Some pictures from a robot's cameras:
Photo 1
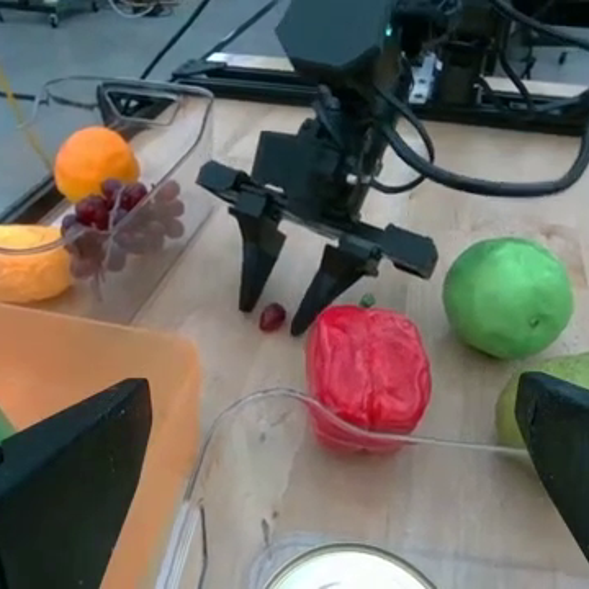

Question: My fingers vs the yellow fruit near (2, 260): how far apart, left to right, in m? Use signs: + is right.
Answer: -0.183

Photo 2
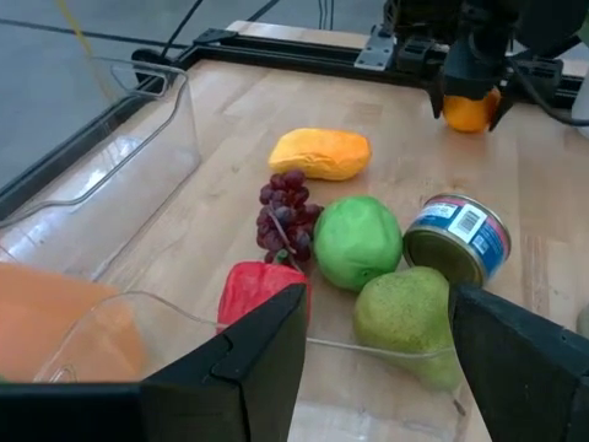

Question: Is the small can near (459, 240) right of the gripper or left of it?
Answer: right

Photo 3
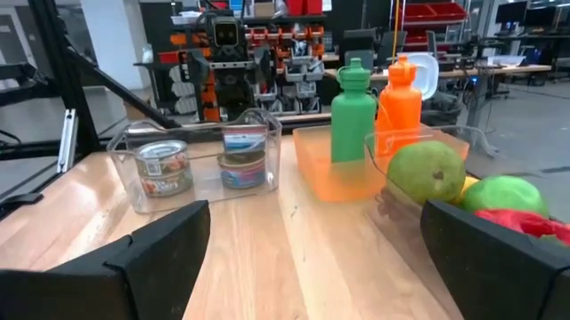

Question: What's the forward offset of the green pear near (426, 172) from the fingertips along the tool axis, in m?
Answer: 0.182

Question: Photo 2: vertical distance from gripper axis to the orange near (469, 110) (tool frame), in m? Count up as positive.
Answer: +0.022

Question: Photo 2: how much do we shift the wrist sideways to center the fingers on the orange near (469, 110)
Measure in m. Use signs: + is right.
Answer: +0.151

